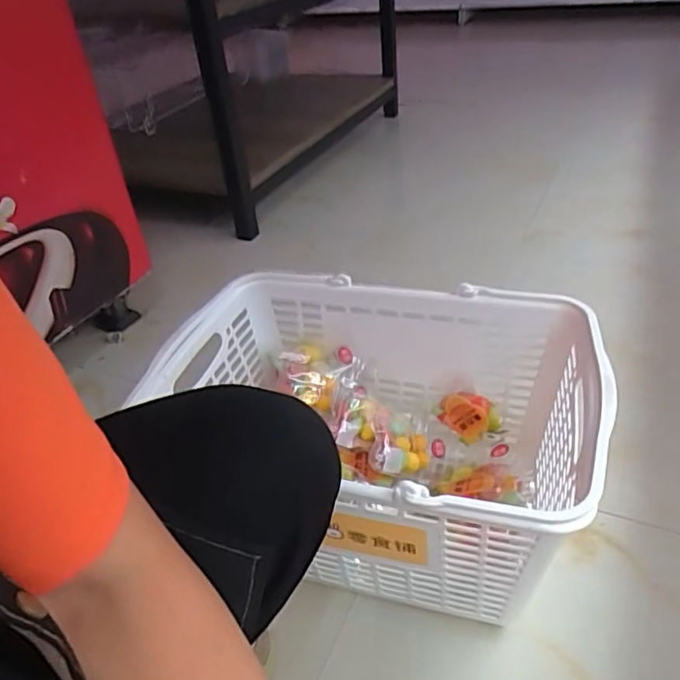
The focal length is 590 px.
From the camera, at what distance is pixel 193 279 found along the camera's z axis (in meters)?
1.373

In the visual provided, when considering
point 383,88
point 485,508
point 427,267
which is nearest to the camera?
point 485,508

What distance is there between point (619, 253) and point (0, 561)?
111.2 cm

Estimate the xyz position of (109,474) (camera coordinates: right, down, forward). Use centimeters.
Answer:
(-11.0, 6.5, 28.1)

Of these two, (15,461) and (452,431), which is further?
(452,431)

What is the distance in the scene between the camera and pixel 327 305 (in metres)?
0.728

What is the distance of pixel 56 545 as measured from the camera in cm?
25.8

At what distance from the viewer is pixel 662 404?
0.813 metres

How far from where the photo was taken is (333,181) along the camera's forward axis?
151.8 cm

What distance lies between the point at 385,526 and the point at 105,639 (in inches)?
11.11

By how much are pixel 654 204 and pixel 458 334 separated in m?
0.834

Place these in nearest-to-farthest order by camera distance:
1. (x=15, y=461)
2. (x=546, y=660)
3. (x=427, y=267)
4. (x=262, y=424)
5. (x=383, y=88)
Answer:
(x=15, y=461) < (x=262, y=424) < (x=546, y=660) < (x=427, y=267) < (x=383, y=88)

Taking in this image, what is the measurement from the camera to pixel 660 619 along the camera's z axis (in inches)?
23.30

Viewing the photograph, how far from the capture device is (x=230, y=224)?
4.447 feet

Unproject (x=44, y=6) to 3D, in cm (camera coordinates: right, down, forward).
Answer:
(-40.5, -45.8, 80.4)

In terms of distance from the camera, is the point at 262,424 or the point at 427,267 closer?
the point at 262,424

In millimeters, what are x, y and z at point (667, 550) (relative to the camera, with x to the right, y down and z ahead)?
(360, 232, 644)

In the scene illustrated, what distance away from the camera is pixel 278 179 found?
1396 millimetres

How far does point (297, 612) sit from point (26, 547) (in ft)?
1.367

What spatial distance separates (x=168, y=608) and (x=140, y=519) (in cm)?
4.5

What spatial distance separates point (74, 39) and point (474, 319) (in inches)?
27.72

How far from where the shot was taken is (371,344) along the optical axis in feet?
2.436

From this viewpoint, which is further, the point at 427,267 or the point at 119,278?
the point at 427,267
